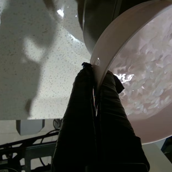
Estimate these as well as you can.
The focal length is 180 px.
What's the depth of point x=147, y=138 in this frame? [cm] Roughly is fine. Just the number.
18
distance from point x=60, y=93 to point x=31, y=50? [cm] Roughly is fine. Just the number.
13
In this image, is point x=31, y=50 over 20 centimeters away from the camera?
Yes.
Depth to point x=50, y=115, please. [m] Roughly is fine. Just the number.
0.45
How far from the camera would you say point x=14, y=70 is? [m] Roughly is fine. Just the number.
0.35
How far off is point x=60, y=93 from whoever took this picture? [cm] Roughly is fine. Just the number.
42
